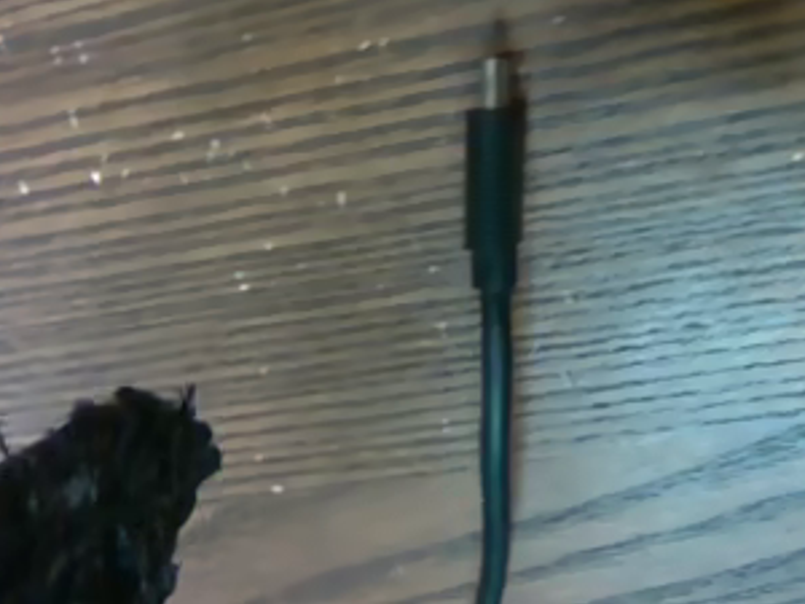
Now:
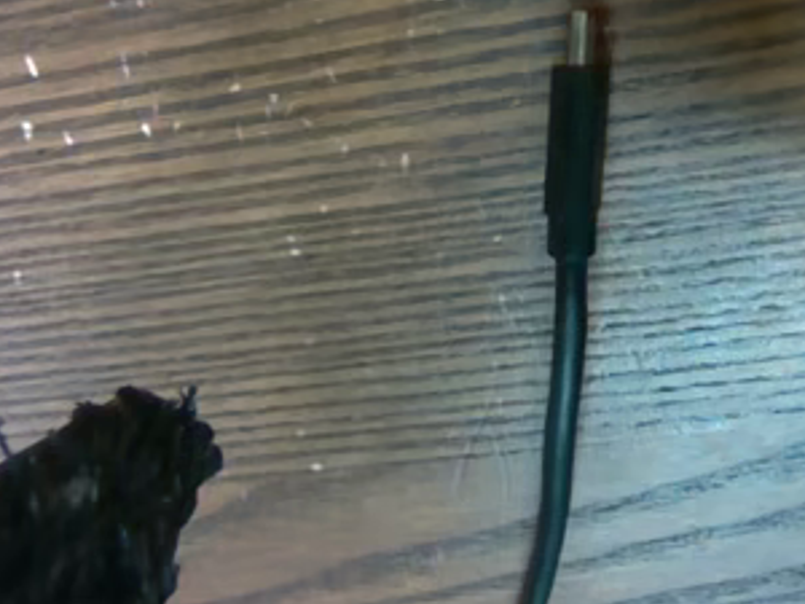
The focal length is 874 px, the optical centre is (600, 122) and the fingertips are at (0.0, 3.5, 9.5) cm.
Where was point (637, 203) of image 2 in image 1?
[561, 232]
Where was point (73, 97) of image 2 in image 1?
[26, 149]
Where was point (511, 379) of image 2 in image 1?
[454, 401]
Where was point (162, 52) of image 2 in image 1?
[107, 104]
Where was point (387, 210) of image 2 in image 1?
[328, 246]
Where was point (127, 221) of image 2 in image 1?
[85, 263]
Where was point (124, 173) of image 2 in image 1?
[79, 218]
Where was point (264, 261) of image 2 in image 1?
[215, 297]
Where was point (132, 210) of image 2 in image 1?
[89, 253]
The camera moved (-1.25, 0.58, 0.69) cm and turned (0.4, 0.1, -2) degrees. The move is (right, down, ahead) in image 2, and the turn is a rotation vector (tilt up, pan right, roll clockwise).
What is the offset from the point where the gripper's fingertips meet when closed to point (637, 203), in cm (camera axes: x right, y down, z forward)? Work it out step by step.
In image 1: (561, 232)
Lens distortion: small
Without the rotation = (561, 232) rotated by (-0.4, -0.1, 2) degrees = (556, 237)
Disparity in x = 556 − 637 = -81 px
Pixels from centre = 556 − 600 = -44 px
Depth = (focal length × move right − pixels from centre × move ahead) / disparity = (874 × (-1.25) − (-44) × 0.69) / (-81) = (-1092.5 − (-30.36)) / (-81) = -1062.14 / (-81) = 13.1 cm
Right of the camera = (x − centre x) × depth / focal length = (637 − 600) × 13.1 / 874 = 0.6 cm
Down from the camera = (y − centre y) × depth / focal length = (203 − 122) × 13.1 / 874 = 1.2 cm
From the fingertips = (right, down, depth) − fingertips = (0.6, 1.2, 13.1) − (0.0, 3.5, 9.5) = (0.6, -2.3, 3.6) cm
Between the fingers? no
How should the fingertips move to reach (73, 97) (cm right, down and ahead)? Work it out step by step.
In image 1: (26, 149)
Lens distortion: small
Without the rotation = (26, 149) rotated by (-0.4, -0.1, 2) degrees = (23, 135)
Disparity in x = 23 − 73 = -50 px
Pixels from centre = 23 − 600 = -577 px
Depth = (focal length × move right − pixels from centre × move ahead) / disparity = (874 × (-1.25) − (-577) × 0.69) / (-50) = (-1092.5 − (-398.13)) / (-50) = -694.37 / (-50) = 13.9 cm
Right of the camera = (x − centre x) × depth / focal length = (73 − 600) × 13.9 / 874 = -8.4 cm
Down from the camera = (y − centre y) × depth / focal length = (97 − 122) × 13.9 / 874 = -0.4 cm
From the fingertips = (right, down, depth) − fingertips = (-8.4, -0.4, 13.9) − (0.0, 3.5, 9.5) = (-8.4, -3.9, 4.4) cm
Between the fingers? no
